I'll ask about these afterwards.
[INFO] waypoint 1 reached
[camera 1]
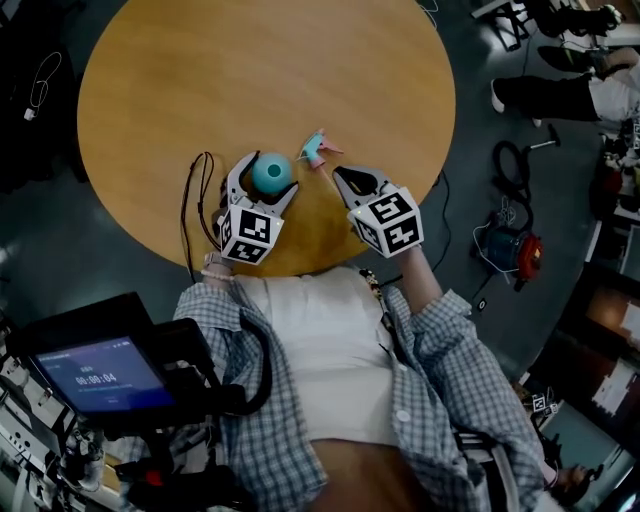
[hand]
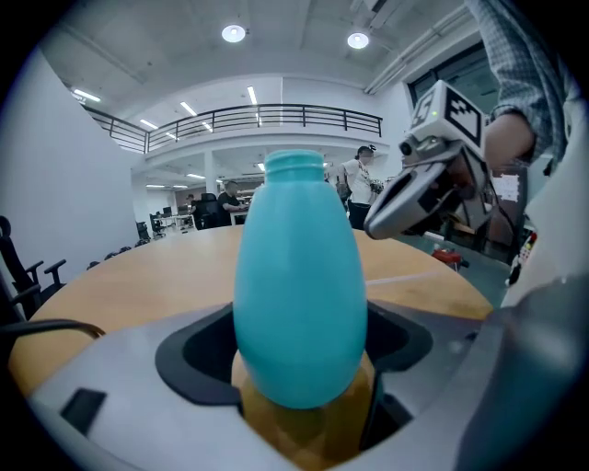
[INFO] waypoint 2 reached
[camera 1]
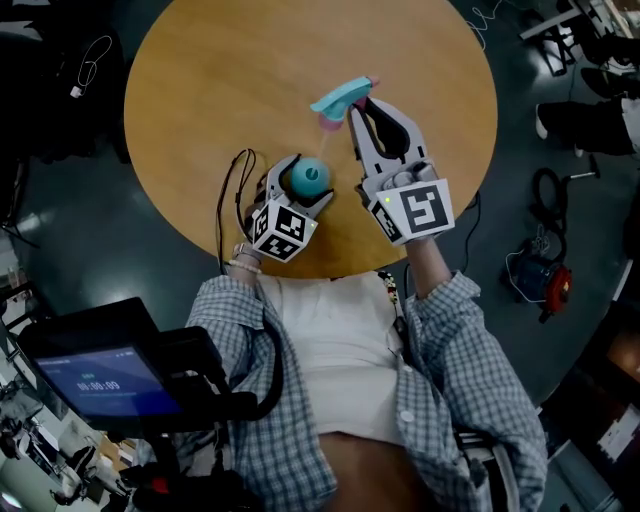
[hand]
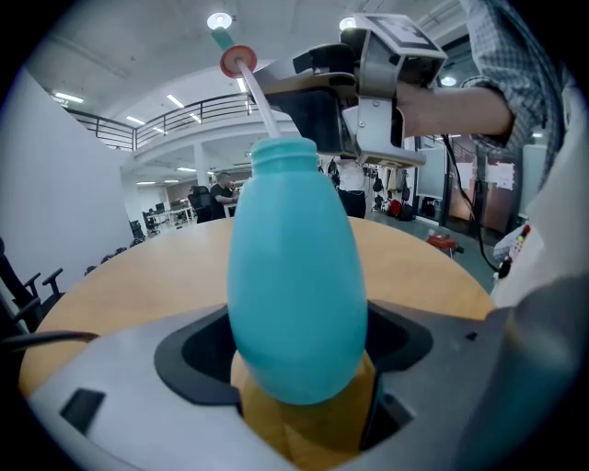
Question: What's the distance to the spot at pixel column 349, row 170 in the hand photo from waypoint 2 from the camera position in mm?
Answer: Around 1199mm.

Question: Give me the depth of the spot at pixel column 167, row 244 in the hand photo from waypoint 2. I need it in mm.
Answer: It's about 370mm away.

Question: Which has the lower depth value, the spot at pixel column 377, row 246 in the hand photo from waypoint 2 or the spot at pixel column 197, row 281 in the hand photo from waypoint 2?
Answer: the spot at pixel column 197, row 281 in the hand photo from waypoint 2

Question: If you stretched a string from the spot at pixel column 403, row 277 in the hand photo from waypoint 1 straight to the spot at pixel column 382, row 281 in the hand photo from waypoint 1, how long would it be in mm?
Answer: Close to 52mm.

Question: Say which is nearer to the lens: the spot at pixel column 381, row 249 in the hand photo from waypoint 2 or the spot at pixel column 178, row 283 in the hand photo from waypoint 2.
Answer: The spot at pixel column 178, row 283 in the hand photo from waypoint 2, I think.

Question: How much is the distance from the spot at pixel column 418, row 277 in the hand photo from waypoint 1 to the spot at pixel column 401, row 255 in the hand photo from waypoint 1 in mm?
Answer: About 116mm.

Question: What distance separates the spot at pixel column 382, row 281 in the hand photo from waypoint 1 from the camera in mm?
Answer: That's 223mm.

